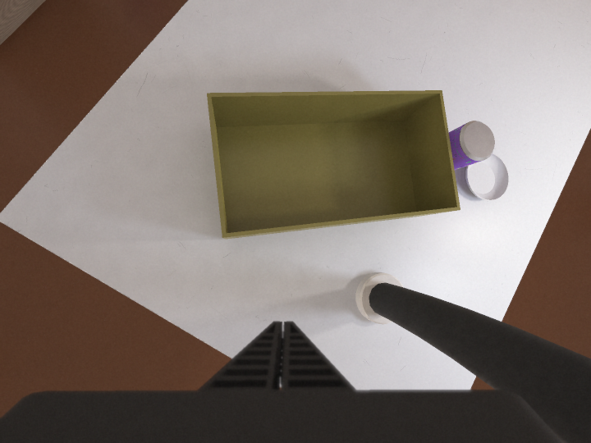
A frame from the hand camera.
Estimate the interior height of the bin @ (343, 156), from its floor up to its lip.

Approx. 10.3 cm

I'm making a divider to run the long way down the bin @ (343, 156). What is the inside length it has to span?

Approx. 35.6 cm

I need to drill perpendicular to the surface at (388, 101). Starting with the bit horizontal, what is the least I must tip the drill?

Approx. 0°

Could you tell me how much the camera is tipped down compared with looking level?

Approx. 77°

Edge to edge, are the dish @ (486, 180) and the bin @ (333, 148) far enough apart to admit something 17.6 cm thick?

No

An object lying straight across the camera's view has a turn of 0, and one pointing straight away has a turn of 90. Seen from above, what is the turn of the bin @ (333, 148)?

Approx. 7°

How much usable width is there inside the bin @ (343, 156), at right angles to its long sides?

Approx. 18.5 cm

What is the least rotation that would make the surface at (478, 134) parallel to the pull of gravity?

Approx. 90°

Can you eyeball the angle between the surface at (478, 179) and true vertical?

Approx. 90°

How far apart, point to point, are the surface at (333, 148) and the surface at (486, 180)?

Approx. 33.7 cm

